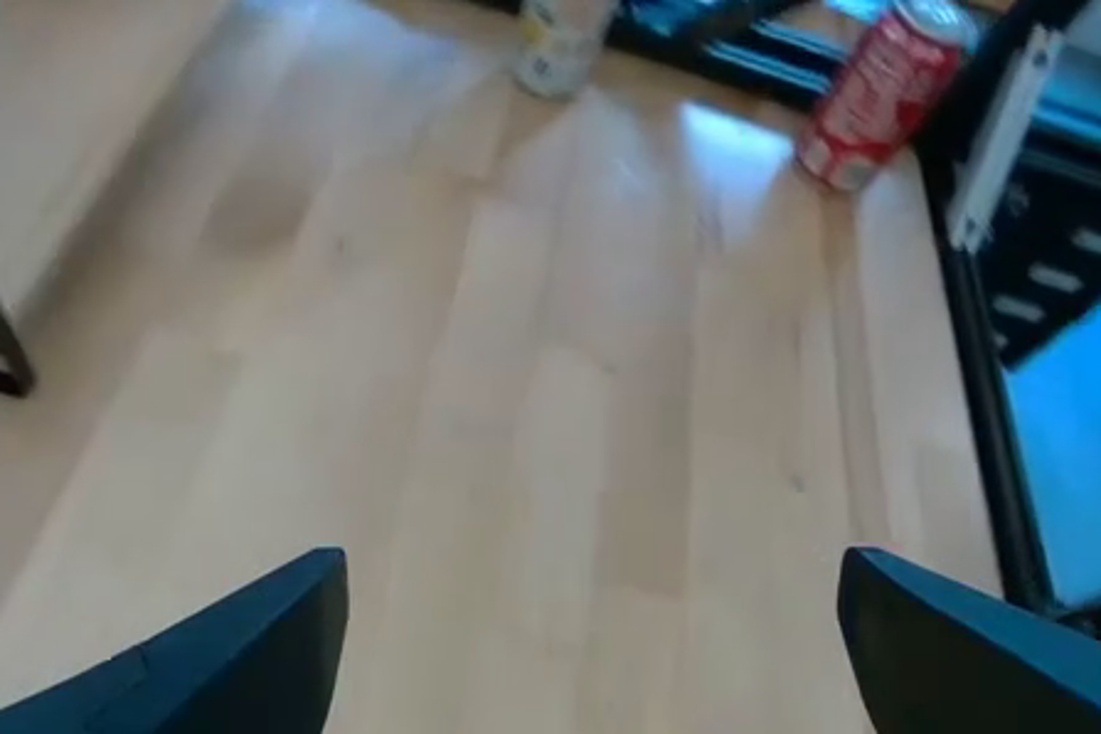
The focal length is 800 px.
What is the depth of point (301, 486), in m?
0.36
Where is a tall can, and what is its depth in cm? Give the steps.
Pixel: (562, 55)
Edges: (523, 38), (601, 46)
Apparent span = √((601 − 523)² + (46 − 38)²) = 78 px
Actual span ≈ 5.2 cm
Distance = focal length × actual span ÷ apparent span = 800 × 5.2 ÷ 78 = 53.3 cm
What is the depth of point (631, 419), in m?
0.43
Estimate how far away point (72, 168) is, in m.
0.37
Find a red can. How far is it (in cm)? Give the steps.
Pixel: (907, 55)
Edges: (848, 66), (922, 115)
Apparent span = √((922 − 848)² + (115 − 66)²) = 89 px
Actual span ≈ 5.7 cm
Distance = focal length × actual span ÷ apparent span = 800 × 5.7 ÷ 89 = 51.2 cm
